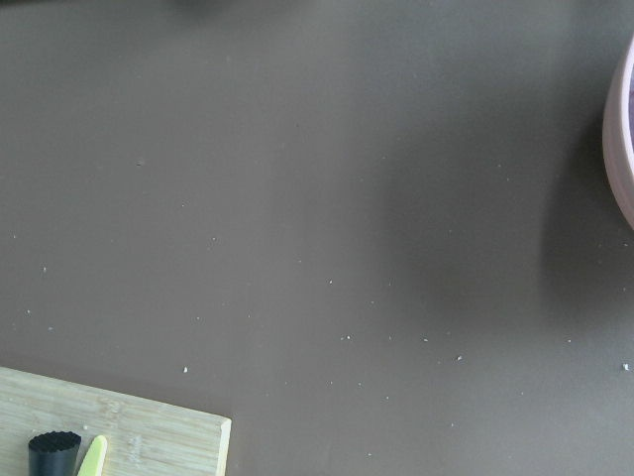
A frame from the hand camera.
Q: Please tell me the depth of the spot at pixel x=605, y=386 as seen from the camera. [centimeters]
A: 28.4
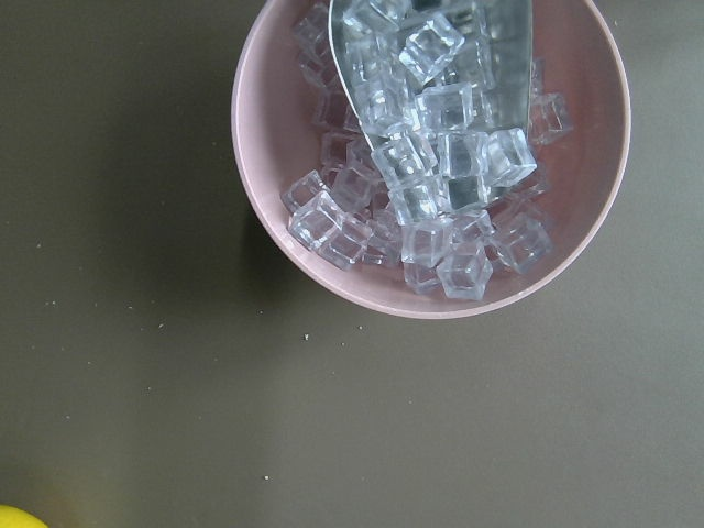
Q: Please tell me the depth of the spot at pixel x=686, y=41 as seen from the camera. [centimeters]
A: 35.6
